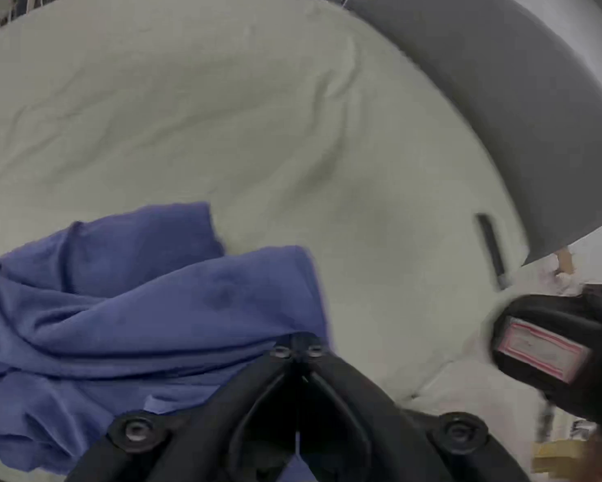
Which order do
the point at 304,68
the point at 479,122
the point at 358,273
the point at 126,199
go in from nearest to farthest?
1. the point at 126,199
2. the point at 358,273
3. the point at 304,68
4. the point at 479,122

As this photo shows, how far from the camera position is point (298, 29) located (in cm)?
38.7

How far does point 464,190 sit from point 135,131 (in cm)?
51.3

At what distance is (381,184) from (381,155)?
2.07 inches

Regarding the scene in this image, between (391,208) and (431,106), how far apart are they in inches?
18.06

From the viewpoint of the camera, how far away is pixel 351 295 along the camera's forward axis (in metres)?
0.197

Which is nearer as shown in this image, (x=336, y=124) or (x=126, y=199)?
(x=126, y=199)

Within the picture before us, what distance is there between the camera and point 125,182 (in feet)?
0.487

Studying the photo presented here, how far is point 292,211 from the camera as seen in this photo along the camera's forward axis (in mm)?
199

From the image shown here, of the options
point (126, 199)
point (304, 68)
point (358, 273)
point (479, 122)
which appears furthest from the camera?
point (479, 122)

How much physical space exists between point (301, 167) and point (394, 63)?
0.633 metres

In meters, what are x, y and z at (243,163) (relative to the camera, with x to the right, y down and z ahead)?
(-0.052, -0.069, 0.196)

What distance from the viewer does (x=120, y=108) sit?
0.538 ft

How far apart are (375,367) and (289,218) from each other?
15.4cm

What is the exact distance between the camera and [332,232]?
0.687ft

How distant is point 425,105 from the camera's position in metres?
0.463

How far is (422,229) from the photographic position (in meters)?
0.269

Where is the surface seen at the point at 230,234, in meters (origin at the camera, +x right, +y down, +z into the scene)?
(-0.054, -0.005, 0.172)

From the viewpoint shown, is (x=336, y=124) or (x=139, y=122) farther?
(x=336, y=124)

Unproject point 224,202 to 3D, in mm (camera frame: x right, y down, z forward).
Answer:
(-61, -30, 177)

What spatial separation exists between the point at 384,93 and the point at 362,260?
37.0 cm

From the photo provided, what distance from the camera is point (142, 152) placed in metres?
0.161
